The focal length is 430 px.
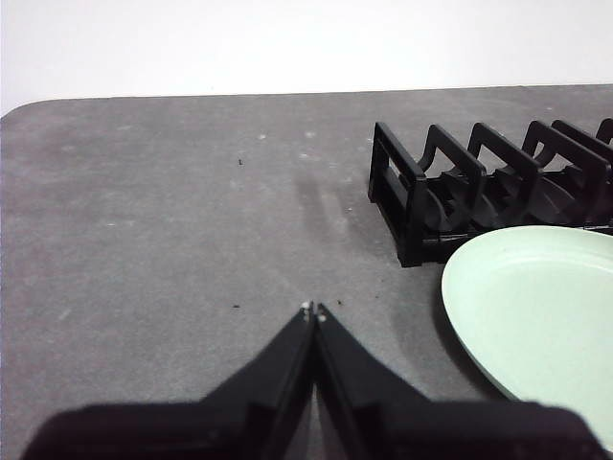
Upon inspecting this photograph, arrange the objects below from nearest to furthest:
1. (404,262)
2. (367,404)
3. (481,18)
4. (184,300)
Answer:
(367,404) → (184,300) → (404,262) → (481,18)

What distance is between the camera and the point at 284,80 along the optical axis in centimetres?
71.9

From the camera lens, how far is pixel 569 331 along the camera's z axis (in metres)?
0.284

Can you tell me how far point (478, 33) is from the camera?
2.356ft

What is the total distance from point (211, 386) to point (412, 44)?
0.648m

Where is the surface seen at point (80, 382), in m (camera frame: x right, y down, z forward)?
(-0.133, 0.087, 0.250)

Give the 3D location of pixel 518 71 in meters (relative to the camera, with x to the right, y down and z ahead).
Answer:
(0.356, -0.277, 0.760)

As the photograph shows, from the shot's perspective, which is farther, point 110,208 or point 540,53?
point 540,53

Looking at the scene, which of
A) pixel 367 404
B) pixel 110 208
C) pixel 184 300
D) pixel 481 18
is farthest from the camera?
pixel 481 18

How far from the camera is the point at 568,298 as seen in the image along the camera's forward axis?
311 millimetres

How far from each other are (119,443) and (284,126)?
0.568 m

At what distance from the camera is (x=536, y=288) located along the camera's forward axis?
31.9 centimetres

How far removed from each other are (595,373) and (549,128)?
0.223 m

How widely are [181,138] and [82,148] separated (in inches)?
4.53

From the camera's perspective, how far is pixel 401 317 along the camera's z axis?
0.296 metres

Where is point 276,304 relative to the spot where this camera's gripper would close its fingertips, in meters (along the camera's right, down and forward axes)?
(-0.026, 0.025, 0.171)

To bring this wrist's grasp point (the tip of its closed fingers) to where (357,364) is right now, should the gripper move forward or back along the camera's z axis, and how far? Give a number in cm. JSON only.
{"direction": "back", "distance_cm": 4.1}

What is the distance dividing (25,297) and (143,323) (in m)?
0.094

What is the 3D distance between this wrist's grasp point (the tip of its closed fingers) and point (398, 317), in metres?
0.176

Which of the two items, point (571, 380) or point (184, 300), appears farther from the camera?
point (184, 300)

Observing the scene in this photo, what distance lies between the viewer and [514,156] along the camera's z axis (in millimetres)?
338

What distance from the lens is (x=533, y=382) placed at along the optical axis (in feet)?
0.823

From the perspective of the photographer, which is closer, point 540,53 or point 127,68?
point 127,68

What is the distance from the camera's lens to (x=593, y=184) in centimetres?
34.0

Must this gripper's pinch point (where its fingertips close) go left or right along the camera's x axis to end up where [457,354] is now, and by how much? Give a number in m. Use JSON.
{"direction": "right", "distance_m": 0.089}

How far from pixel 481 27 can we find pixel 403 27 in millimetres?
131

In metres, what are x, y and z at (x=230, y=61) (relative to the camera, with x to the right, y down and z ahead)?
(-0.132, -0.268, 0.693)
